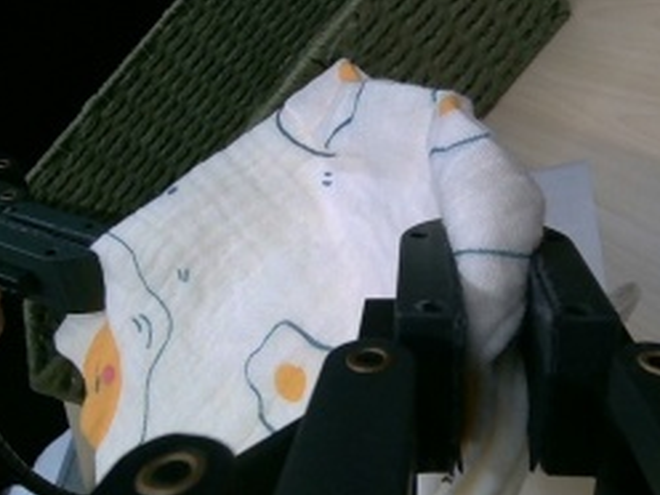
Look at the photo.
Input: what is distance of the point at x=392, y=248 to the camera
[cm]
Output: 13.9 cm or so.
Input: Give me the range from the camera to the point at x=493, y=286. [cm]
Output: The depth is 8.6 cm.
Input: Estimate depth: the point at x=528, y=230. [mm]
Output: 92 mm from the camera.
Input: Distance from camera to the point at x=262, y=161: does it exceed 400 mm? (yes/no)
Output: No.
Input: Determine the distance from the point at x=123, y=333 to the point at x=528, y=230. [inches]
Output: Straight line: 5.3 in.
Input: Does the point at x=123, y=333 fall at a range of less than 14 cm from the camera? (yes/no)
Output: No.
